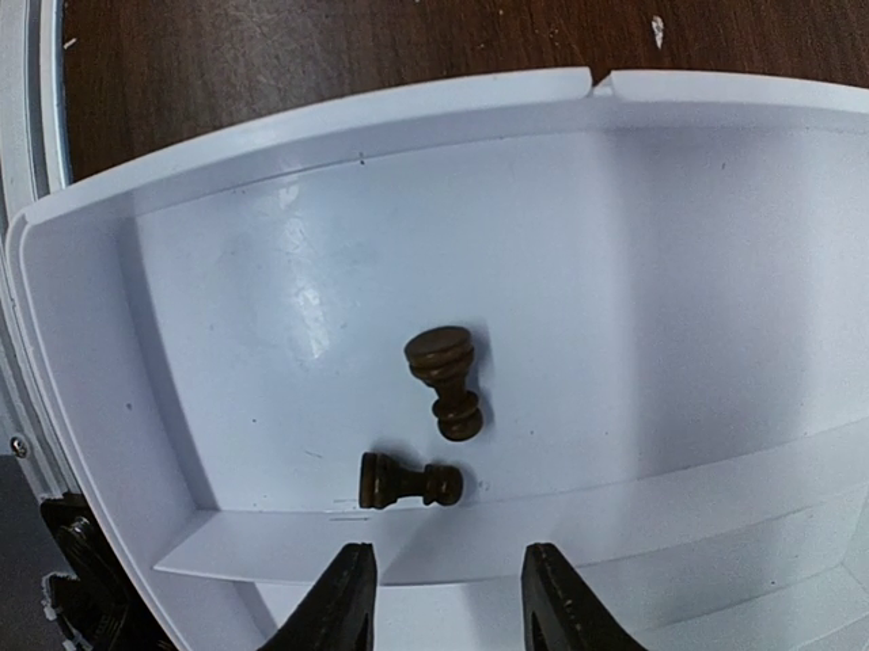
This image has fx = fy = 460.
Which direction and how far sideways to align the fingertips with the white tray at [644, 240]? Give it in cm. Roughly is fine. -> 5 to the right
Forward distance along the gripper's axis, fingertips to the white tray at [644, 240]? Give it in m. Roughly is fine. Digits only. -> 0.04
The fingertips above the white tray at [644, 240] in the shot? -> no
